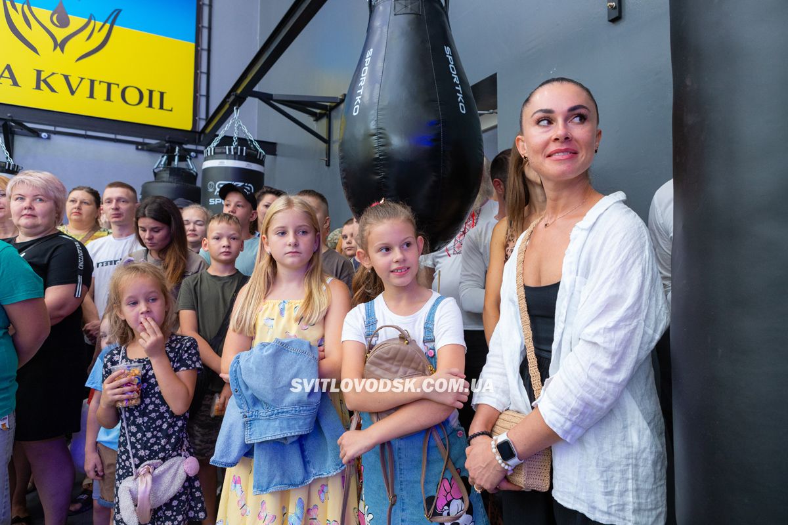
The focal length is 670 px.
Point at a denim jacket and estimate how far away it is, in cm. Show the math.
Position in the image: (278, 418)
Opposite edges: (267, 342), (289, 487)
Apparent size = √((289 − 267)² + (487 − 342)²) = 147 px
Physical size ≈ 42.5 cm
Depth = focal length × physical size ÷ apparent size = 670 × 42.5 ÷ 147 = 193.7 cm
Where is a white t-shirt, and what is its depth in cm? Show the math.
Position in the image: (410, 324)
Opposite edges: (345, 318), (461, 331)
Apparent size = √((461 − 345)² + (331 − 318)²) = 117 px
Physical size ≈ 33.6 cm
Depth = focal length × physical size ÷ apparent size = 670 × 33.6 ÷ 117 = 192.4 cm
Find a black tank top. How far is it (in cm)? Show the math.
Position in the image: (540, 330)
Opposite edges: (532, 401), (548, 284)
Apparent size = √((548 − 532)² + (401 − 284)²) = 118 px
Physical size ≈ 28.4 cm
Depth = focal length × physical size ÷ apparent size = 670 × 28.4 ÷ 118 = 161.3 cm
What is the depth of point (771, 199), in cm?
108.3
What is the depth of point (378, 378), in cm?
177.1
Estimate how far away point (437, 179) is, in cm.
196.5
